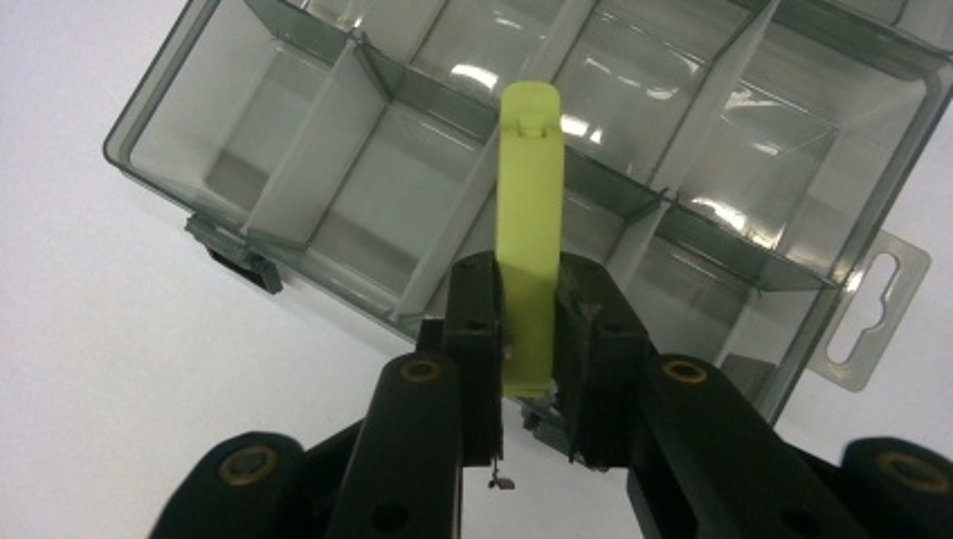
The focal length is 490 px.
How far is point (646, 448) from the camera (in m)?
0.070
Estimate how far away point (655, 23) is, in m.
0.169
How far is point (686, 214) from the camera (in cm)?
12.7
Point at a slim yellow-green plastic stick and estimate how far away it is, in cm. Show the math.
Pixel: (531, 133)
Opposite edges: (530, 84), (530, 396)
Size in the image = 396 − 84 = 312 px
Actual size ≈ 5.7 cm
Depth = focal length × actual size ÷ size in the image = 490 × 5.7 ÷ 312 = 9.0 cm
